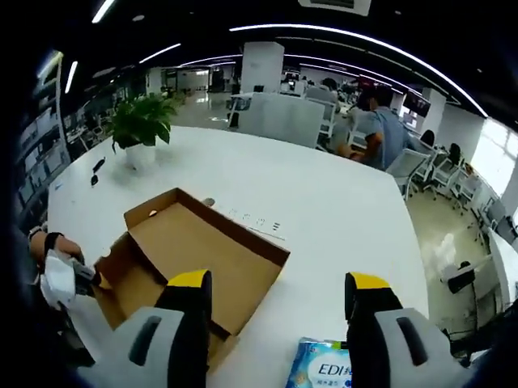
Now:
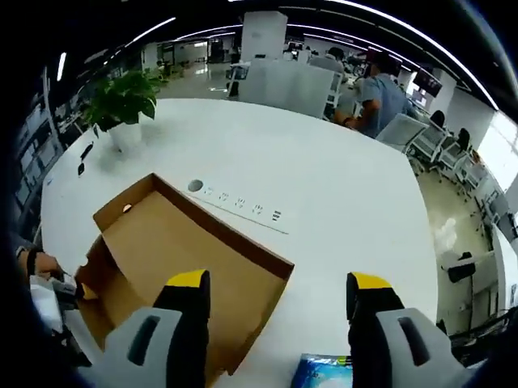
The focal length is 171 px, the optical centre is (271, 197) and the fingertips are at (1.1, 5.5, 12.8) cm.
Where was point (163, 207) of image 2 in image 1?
[185, 215]
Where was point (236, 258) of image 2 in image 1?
[244, 252]
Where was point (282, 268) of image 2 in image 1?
[280, 256]
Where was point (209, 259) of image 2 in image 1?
[224, 251]
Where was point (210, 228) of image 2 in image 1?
[225, 229]
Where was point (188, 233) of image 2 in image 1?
[208, 233]
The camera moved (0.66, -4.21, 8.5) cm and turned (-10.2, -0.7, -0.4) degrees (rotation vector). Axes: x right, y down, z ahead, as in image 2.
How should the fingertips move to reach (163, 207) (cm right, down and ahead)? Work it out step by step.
Same point in image 1: (185, 215)
Lens distortion: too large to triangulate
Depth by eye: about 26.4 cm
Right of the camera: about -19.3 cm
Down from the camera: about 1.9 cm
Offset = (right, down, depth) - fingertips = (-19.3, 1.9, 26.4) - (1.1, 5.5, 12.8) = (-20.4, -3.6, 13.6) cm
Would closing now pinch that exact spot? no
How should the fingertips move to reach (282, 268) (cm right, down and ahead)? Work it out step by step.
Same point in image 1: (280, 256)
Lens distortion: small
Corrected for the turn = (280, 256) rotated by (10.2, 0.7, 0.4) degrees = (281, 224)
Shift in y = 224 - 268 = -44 px
Pixels from centre = 224 - 197 = 27 px
Depth = (focal length * move down - pixels from centre * move ahead) / shift = (171 * (-4.21) - 27 * 8.5) / (-44) = (-719.91 - 229.5) / (-44) = -949.41 / (-44) = 21.6 cm
Right of the camera: about 1.5 cm
Down from the camera: about 9.7 cm
Offset = (right, down, depth) - fingertips = (1.5, 9.7, 21.6) - (1.1, 5.5, 12.8) = (0.4, 4.2, 8.8) cm
Would closing now pinch that exact spot? no
